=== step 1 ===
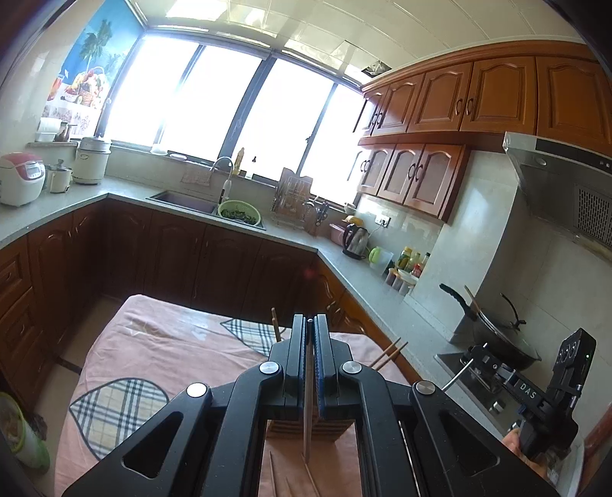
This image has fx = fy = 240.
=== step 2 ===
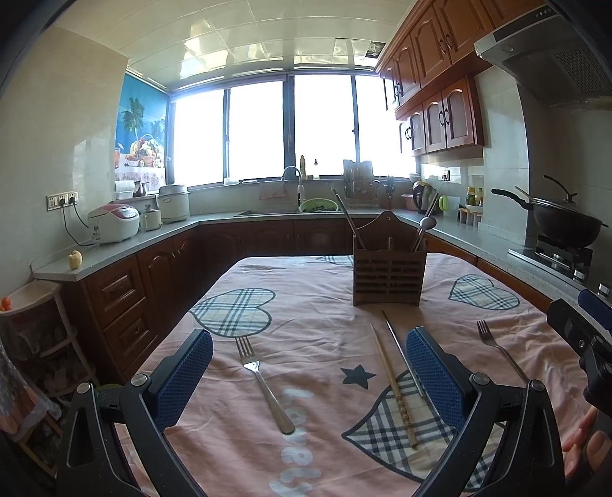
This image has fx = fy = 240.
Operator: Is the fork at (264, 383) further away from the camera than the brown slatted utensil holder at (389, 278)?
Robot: No.
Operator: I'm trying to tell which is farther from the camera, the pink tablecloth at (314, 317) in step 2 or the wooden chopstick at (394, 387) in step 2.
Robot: The pink tablecloth.
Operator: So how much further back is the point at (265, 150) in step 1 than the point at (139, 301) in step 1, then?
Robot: About 1.26m.
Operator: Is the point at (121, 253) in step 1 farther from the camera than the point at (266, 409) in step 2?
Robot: Yes.
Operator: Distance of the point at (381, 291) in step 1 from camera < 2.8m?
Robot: Yes.
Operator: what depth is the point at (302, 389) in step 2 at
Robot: About 0.28m.
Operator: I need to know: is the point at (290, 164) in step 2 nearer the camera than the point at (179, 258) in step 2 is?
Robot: No.
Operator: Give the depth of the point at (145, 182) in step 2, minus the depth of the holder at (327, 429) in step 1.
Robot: 1.37m.
